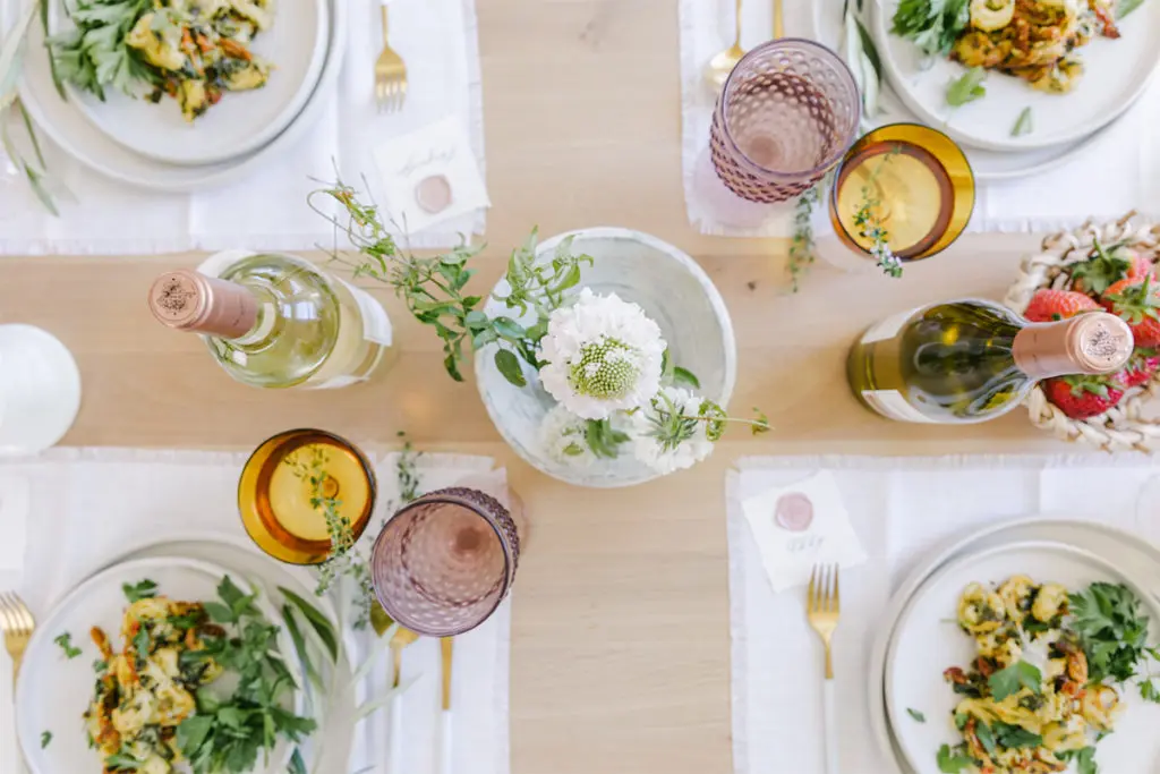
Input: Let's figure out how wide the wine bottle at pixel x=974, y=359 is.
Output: 7.3 cm
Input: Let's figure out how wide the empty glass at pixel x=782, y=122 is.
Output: 8.3 cm
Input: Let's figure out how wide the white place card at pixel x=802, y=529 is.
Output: 7.0 cm
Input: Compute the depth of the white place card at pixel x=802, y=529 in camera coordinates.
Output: 66.6 cm
